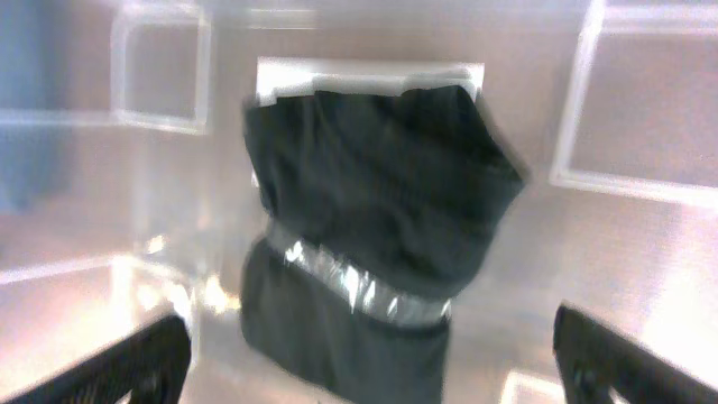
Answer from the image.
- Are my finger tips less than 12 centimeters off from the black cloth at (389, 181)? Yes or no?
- Yes.
